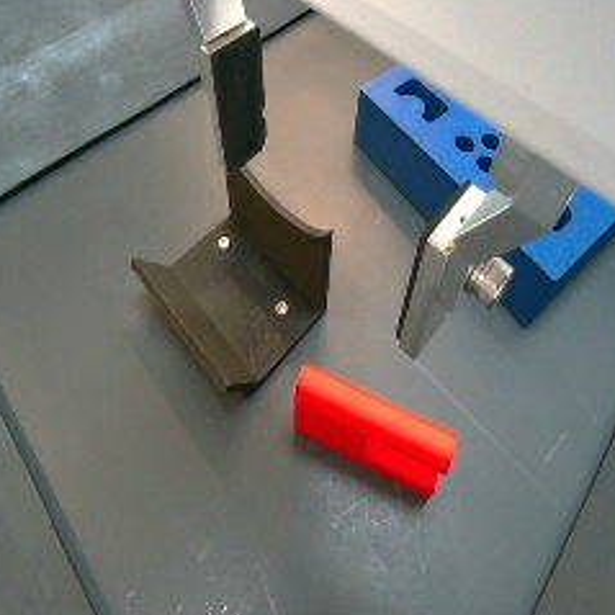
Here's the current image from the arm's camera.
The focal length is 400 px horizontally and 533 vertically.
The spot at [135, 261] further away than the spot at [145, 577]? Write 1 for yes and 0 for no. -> 1
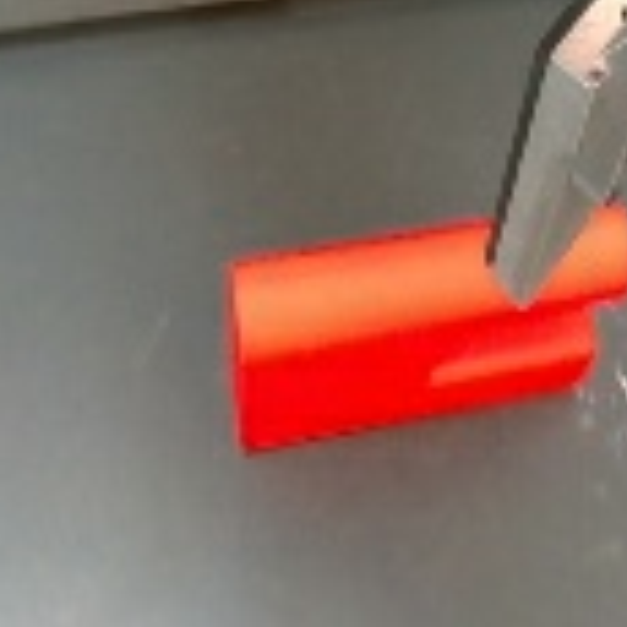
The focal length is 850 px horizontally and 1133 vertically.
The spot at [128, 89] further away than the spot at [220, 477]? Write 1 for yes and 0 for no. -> 1
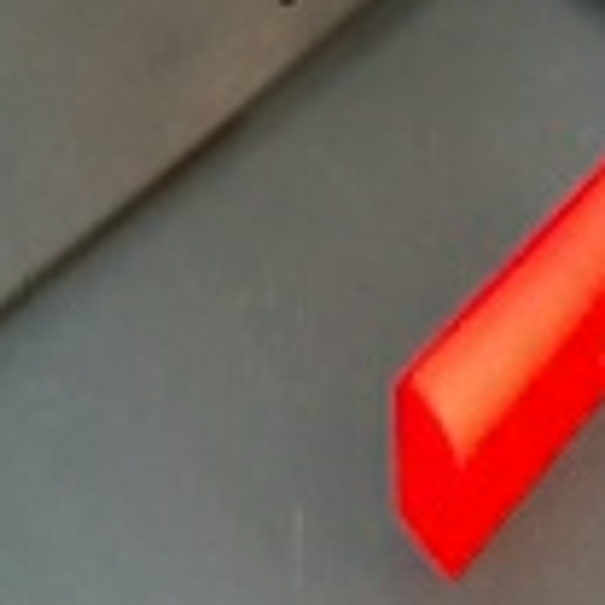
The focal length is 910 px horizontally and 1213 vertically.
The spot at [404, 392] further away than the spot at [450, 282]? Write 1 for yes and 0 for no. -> 0
